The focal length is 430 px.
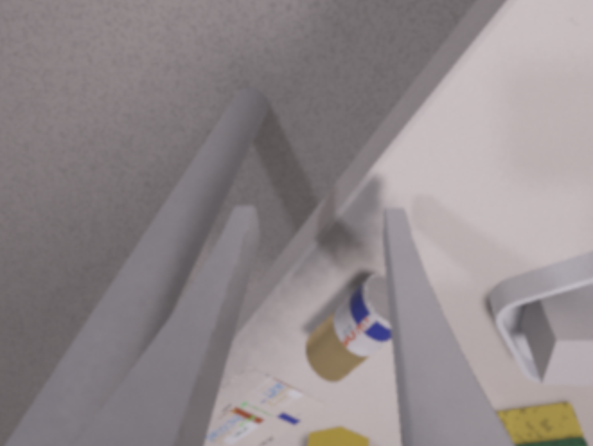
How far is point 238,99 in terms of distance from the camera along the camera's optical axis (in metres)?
1.057

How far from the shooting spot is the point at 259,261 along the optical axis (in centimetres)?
152.2

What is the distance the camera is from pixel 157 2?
1005mm

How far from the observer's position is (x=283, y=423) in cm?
29.8

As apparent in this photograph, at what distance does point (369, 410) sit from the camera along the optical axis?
0.918ft

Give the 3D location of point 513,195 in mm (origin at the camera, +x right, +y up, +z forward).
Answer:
(88, 11, 167)

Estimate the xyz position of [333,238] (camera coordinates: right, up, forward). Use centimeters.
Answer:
(1.7, -0.6, 19.5)

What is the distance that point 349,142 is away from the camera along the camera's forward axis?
46.27 inches

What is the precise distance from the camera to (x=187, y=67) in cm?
110.2

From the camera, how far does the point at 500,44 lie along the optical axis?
0.129 m
